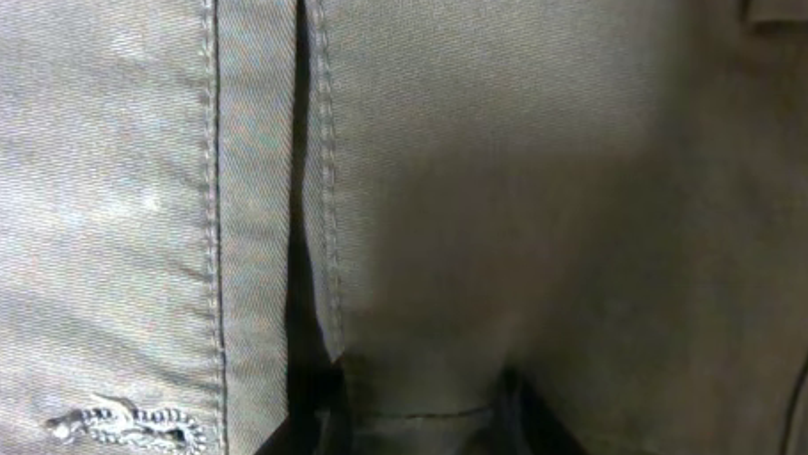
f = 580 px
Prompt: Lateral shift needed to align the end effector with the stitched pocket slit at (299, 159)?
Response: 1.7 centimetres left.

